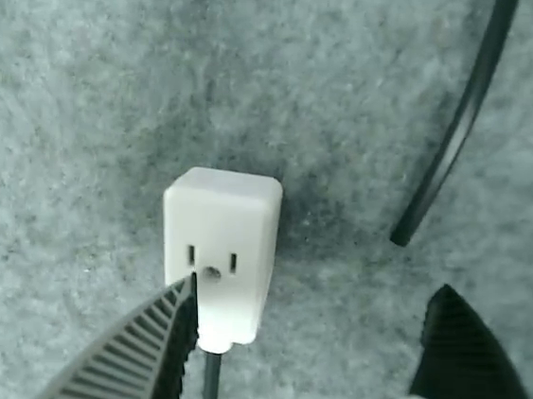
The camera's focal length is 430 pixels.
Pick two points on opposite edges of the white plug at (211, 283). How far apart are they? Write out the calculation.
Physical size ≈ 5.8 cm
Endpoints: (204, 349), (225, 171)
Apparent size = sqrt((225 - 204)^2 + (349 - 171)^2) = 179 px
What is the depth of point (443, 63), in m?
0.116
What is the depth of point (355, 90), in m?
0.123
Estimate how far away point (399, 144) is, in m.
0.123
